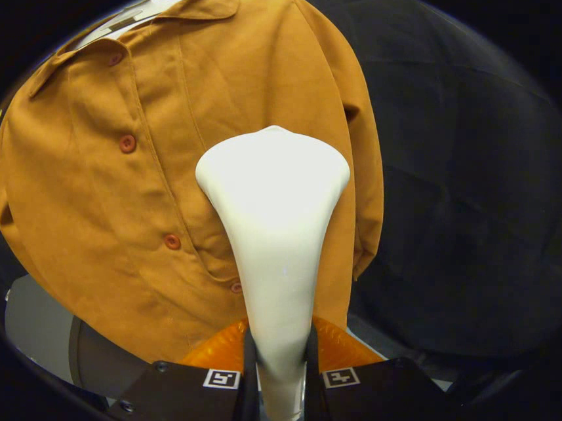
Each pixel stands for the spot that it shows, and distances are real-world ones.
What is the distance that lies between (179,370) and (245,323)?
0.070 meters

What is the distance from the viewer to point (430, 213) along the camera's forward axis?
47.9cm

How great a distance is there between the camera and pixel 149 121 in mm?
121

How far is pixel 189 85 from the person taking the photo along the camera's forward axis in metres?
0.120

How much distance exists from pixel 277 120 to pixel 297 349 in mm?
183

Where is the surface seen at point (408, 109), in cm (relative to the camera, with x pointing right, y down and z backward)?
(32.9, -31.3, -43.1)

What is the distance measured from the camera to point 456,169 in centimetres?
38.4

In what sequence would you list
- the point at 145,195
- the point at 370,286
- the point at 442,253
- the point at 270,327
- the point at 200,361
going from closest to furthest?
the point at 200,361 → the point at 270,327 → the point at 145,195 → the point at 442,253 → the point at 370,286

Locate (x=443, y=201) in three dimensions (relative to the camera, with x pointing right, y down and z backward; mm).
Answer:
(419, -36, -439)

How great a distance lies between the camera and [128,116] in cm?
11.3

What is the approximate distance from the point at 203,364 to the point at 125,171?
0.157 meters

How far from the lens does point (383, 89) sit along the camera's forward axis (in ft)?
1.494

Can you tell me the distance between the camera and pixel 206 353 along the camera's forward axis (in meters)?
0.081

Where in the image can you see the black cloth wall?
[467, 211]

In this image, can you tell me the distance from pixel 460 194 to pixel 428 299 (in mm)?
402

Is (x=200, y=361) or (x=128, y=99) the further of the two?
(x=128, y=99)

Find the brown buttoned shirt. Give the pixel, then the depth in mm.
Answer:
[120, 198], 139 mm

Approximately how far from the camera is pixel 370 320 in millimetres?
762

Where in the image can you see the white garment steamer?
(273, 244)

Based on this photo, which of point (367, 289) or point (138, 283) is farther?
point (367, 289)
